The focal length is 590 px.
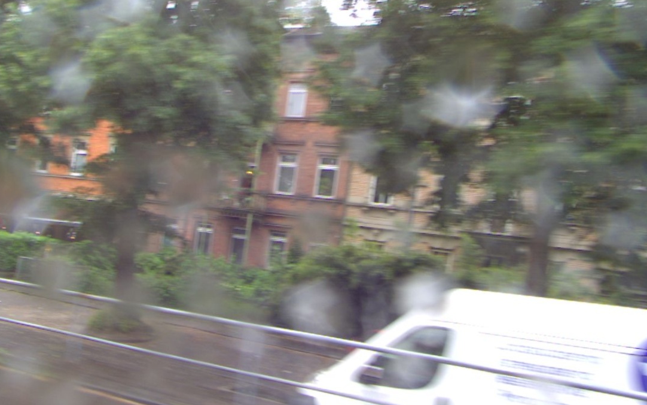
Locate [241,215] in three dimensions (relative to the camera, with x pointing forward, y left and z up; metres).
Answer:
(29.51, 4.14, -0.63)

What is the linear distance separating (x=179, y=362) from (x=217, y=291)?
1162 centimetres

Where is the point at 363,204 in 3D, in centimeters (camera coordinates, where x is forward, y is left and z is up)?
(2740, -179, -12)

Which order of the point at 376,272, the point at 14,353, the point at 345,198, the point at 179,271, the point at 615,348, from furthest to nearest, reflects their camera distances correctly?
the point at 345,198, the point at 179,271, the point at 376,272, the point at 14,353, the point at 615,348

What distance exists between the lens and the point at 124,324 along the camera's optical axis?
15357mm

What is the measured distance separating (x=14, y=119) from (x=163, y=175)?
383 centimetres

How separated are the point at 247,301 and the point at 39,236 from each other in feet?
63.1

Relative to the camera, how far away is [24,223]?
1356 inches

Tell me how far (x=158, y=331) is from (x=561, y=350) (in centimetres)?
1328

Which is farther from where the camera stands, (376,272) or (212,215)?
(212,215)

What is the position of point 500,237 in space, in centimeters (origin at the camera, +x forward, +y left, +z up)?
(2405, -691, -139)

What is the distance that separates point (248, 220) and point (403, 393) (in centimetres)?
2348

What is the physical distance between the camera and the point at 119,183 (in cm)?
1131

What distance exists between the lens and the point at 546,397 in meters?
5.96

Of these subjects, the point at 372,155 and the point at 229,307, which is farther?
the point at 229,307

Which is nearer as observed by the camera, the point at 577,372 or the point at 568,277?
the point at 577,372

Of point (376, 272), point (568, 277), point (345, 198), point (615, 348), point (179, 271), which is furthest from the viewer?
point (345, 198)

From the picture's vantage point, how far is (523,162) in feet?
29.9

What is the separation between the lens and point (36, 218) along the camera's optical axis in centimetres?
3011

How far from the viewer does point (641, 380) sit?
18.9ft

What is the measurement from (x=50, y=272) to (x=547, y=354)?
74.2ft

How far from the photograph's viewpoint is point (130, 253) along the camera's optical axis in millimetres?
15964

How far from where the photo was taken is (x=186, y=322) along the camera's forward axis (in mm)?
20357
